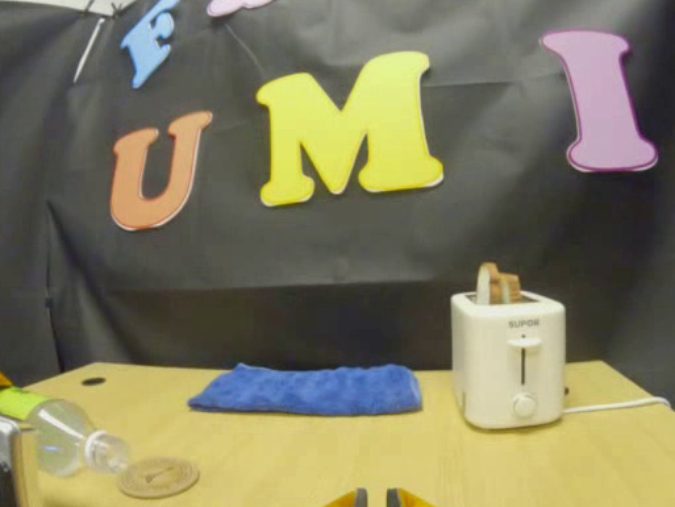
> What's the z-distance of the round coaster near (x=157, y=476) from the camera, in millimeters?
359 millimeters
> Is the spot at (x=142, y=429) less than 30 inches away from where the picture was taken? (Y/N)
Y
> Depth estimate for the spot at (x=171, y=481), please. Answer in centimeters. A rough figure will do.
35 centimeters
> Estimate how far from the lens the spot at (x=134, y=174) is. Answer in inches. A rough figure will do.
39 inches
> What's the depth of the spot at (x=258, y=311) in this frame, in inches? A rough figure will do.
32 inches
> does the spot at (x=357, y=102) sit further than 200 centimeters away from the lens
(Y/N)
N
